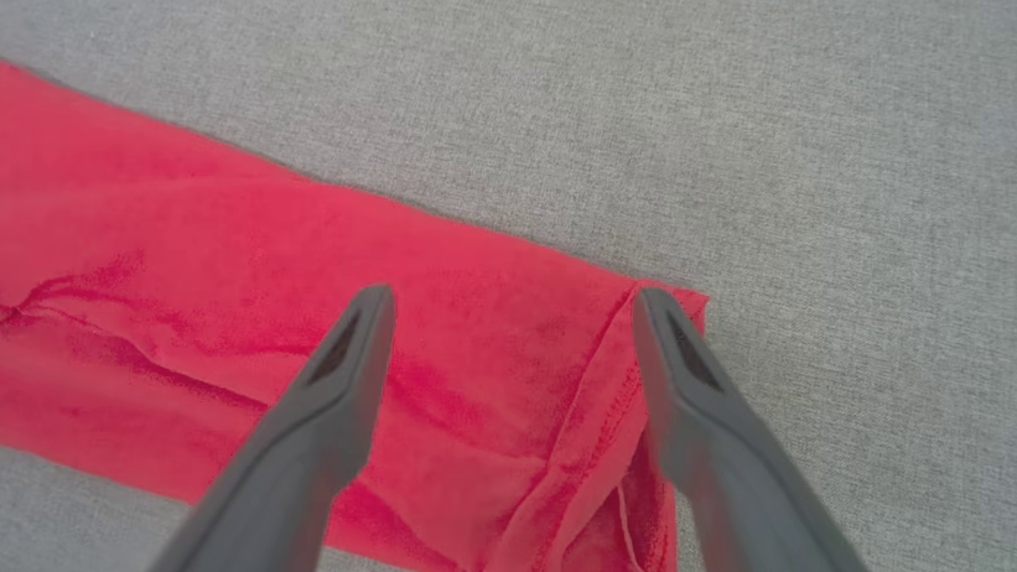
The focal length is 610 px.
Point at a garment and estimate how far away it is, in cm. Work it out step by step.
Pixel: (56, 280)
Opposite edges: (187, 500), (303, 176)
Size in pixels = √((303 - 187)² + (500 - 176)²) = 344 px
Physical size ≈ 12.3 cm
Distance = focal length · physical size / size in pixels = 610 · 12.3 / 344 = 21.8 cm
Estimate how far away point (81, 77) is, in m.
0.295
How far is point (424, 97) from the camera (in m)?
0.263
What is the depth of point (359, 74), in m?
0.271
